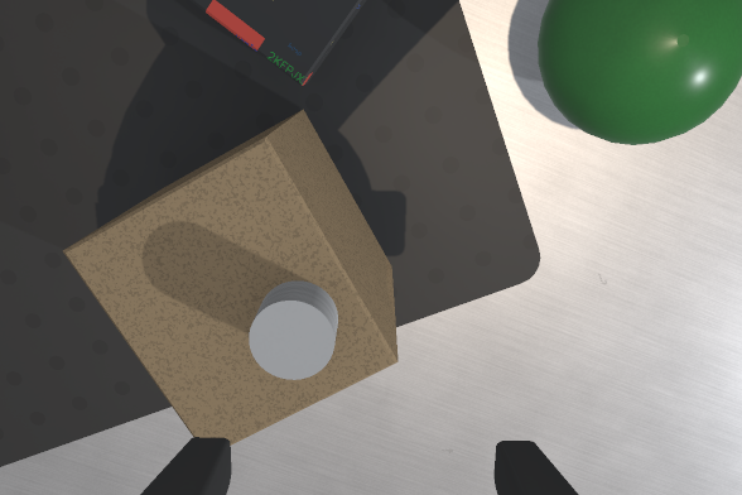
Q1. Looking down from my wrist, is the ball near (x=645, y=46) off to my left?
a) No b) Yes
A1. a

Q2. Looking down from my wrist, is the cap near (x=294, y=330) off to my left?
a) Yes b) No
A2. a

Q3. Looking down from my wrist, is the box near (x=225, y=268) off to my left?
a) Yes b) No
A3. a

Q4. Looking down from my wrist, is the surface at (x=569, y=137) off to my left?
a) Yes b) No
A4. b

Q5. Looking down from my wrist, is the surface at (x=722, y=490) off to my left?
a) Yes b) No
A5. b

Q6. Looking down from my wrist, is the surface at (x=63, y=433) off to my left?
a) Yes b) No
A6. a

